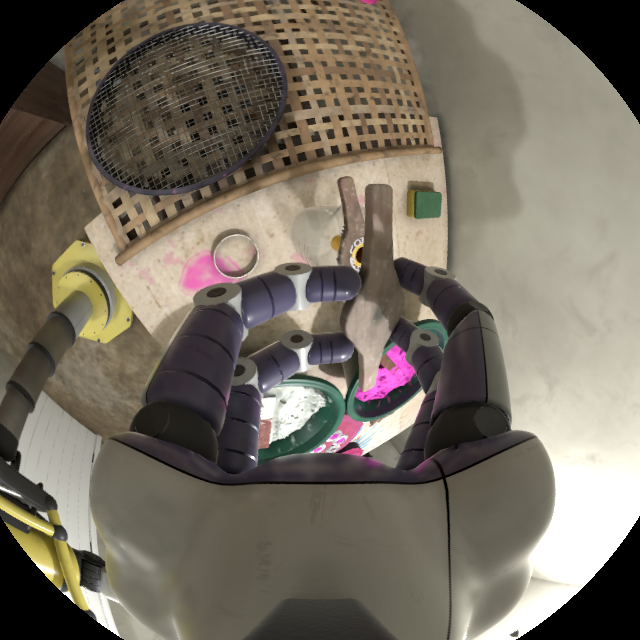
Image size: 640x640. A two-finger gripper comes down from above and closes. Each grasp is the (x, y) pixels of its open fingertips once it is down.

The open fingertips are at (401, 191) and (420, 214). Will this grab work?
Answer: No

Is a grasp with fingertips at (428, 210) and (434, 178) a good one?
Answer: No

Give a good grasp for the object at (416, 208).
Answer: [[420, 220], [422, 186]]

